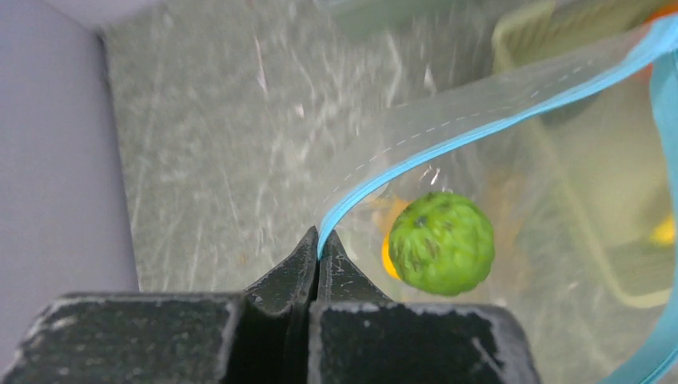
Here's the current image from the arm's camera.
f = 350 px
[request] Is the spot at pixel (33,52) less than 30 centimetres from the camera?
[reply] no
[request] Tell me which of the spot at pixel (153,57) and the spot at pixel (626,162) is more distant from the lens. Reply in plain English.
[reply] That would be the spot at pixel (153,57).
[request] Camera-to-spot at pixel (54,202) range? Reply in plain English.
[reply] About 47.4 centimetres from the camera.
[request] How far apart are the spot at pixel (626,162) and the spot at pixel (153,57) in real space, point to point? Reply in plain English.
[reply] ~68.0 centimetres
